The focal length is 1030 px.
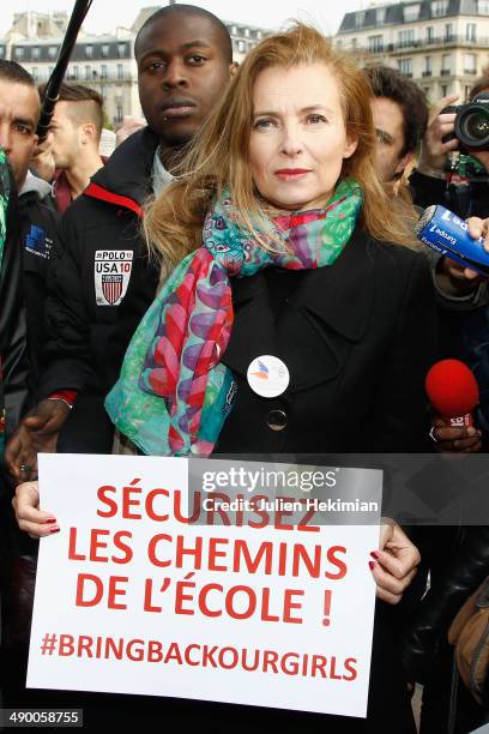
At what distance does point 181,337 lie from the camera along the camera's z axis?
2.42m

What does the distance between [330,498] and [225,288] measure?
0.55 m

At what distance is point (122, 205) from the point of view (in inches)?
132

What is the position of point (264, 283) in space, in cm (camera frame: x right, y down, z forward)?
(5, -20, 247)

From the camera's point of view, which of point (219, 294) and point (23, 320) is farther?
point (23, 320)

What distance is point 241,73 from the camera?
8.26ft

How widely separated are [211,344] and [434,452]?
0.64 meters

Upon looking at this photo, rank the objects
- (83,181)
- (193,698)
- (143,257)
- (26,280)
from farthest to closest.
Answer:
(83,181)
(26,280)
(143,257)
(193,698)

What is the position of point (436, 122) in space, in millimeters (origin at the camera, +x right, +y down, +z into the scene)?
(643, -816, 3449)

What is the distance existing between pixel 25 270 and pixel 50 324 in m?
0.73

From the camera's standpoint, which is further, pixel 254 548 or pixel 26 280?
pixel 26 280

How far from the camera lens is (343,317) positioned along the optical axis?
2.39 metres

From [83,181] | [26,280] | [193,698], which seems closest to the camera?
[193,698]

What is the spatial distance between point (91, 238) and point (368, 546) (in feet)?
5.34

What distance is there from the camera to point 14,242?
3113 mm

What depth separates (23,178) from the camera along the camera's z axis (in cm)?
423

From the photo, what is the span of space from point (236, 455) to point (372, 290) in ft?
1.63

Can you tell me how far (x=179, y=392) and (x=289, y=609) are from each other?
55cm

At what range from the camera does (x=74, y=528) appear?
2.32 meters

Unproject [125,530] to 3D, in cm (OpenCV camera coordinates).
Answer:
(-27, 37, 231)

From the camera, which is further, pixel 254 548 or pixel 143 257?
pixel 143 257

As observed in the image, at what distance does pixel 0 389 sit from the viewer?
8.98 ft

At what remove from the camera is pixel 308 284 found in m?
2.44
